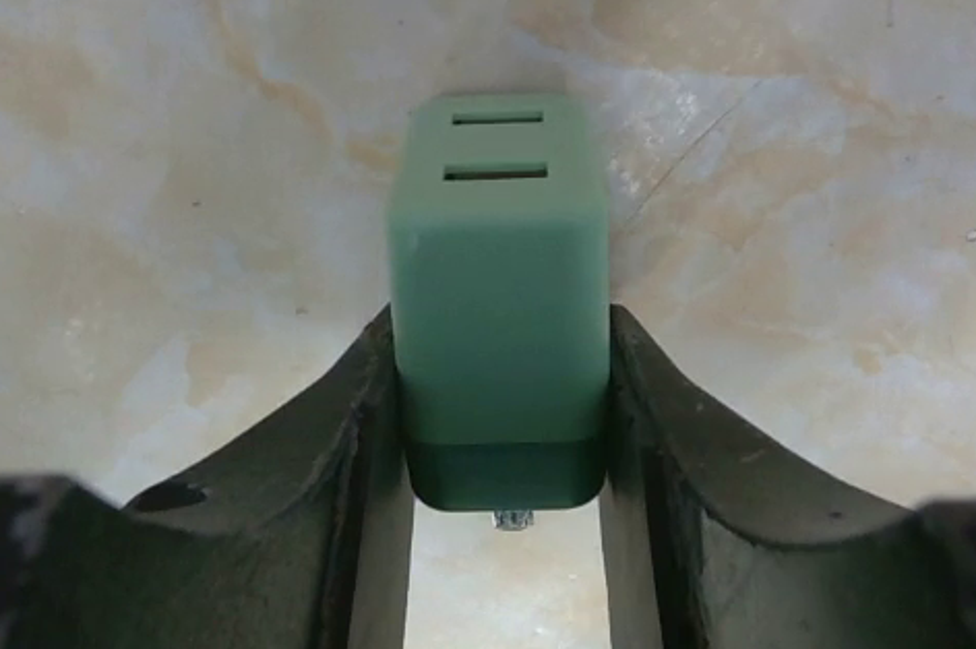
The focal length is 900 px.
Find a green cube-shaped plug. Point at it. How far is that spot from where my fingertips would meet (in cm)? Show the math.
Where the fingertips would meet: pixel (508, 327), depth ≈ 14.9 cm
Green cube-shaped plug: pixel (499, 261), depth ≈ 10.0 cm
Forward = object depth - fingertip depth = 10.0 - 14.9 = -4.9 cm
Right of the fingertips ≈ -0.1 cm
Down from the fingertips ≈ -1.4 cm
Total distance = √(forward² + right² + down²) = √((-4.9)² + (-0.1)² + (-1.4)²) = 5.1 cm
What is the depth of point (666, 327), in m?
0.157
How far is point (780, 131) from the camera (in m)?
0.141
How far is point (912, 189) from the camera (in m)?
0.147
